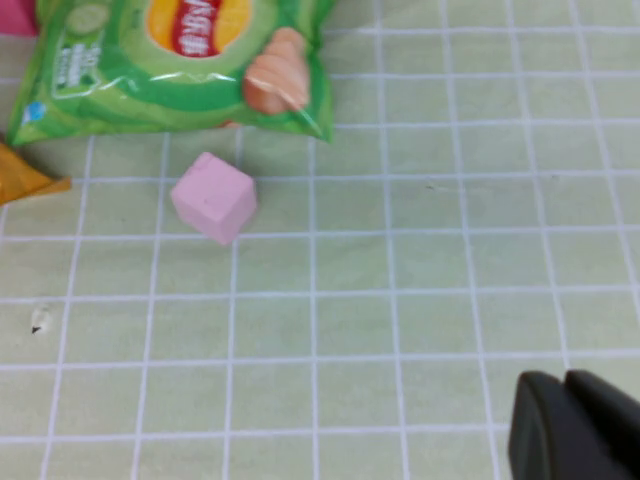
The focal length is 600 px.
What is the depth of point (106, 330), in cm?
35.8
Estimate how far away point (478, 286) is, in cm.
37.3
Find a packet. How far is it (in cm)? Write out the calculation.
Position in the image: (118, 65)
Edges: (26, 73), (324, 73)
Apparent size = 324 - 26 = 298 px
Actual size ≈ 19.0 cm
Depth = focal length * actual size / apparent size = 600 * 19.0 / 298 = 38.3 cm
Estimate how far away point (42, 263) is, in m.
0.373
